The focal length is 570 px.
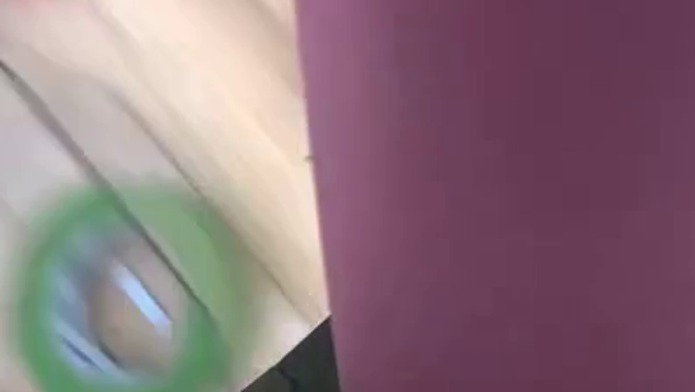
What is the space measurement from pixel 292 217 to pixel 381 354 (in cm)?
24.0

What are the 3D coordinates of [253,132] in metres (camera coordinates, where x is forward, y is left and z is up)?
(0.309, 0.048, 0.033)

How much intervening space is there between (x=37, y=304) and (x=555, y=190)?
32.6cm

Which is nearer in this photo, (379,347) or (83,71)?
(379,347)

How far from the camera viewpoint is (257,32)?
12.32 inches

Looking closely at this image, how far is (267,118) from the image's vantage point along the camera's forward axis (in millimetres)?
307

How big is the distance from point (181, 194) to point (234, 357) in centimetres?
9.1

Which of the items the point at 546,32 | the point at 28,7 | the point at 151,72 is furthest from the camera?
the point at 28,7

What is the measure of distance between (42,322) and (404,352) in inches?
12.07

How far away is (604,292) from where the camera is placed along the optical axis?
5.1 centimetres

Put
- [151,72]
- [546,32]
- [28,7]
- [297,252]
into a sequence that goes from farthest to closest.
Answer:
[28,7], [151,72], [297,252], [546,32]

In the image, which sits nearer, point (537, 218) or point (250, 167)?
point (537, 218)

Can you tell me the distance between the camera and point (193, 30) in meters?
0.33

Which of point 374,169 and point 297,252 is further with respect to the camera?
point 297,252

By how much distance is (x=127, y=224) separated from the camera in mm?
314

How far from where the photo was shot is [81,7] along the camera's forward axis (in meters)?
0.35

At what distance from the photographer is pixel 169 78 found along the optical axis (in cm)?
32.8

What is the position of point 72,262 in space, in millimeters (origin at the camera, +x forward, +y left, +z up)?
(313, 141, -35)

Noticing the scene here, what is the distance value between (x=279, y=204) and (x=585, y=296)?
256mm

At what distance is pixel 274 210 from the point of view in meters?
0.30

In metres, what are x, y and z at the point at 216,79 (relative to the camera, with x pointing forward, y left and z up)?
(0.319, 0.069, 0.062)

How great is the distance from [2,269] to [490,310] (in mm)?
369

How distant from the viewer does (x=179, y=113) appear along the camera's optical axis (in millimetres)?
324
